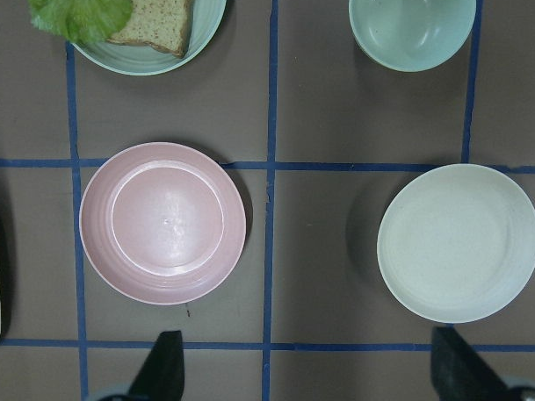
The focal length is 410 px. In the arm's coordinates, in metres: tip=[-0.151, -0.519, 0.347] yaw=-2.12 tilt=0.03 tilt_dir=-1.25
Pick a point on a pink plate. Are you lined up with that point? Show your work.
Pink plate: at (162, 222)
Where the gripper would land: (279, 212)
Error right in the picture ≈ -0.148 m
Error up in the picture ≈ -0.009 m
Picture right, in the arm's axes = (cos(yaw), sin(yaw)) = (cos(-2.12), sin(-2.12)) = (-0.522, -0.853)
Picture up, in the arm's axes = (-sin(yaw), cos(yaw)) = (0.853, -0.522)
Move = error right × picture right + error up × picture up = -0.148 × (-0.522, -0.853) + (-0.009) × (0.853, -0.522) = (0.070, 0.131) m
Goal = tip + move = (-0.151, -0.519) + (0.070, 0.131) = (-0.081, -0.388) m
Length of the move = √(0.070² + 0.131²) = 0.149 m
Lined up (within 0.02 m)? 0.149 ≥ 0.02, so no
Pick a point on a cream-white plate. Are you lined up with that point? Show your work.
Cream-white plate: at (458, 243)
Where the gripper would land: (279, 212)
Error right in the picture ≈ 0.226 m
Error up in the picture ≈ -0.043 m
Picture right, in the arm's axes = (cos(yaw), sin(yaw)) = (cos(-2.12), sin(-2.12)) = (-0.522, -0.853)
Picture up, in the arm's axes = (-sin(yaw), cos(yaw)) = (0.853, -0.522)
Move = error right × picture right + error up × picture up = 0.226 × (-0.522, -0.853) + (-0.043) × (0.853, -0.522) = (-0.155, -0.170) m
Goal = tip + move = (-0.151, -0.519) + (-0.155, -0.170) = (-0.306, -0.689) m
Length of the move = √((-0.155)² + (-0.170)²) = 0.230 m
Lined up (within 0.02 m)? 0.230 ≥ 0.02, so no
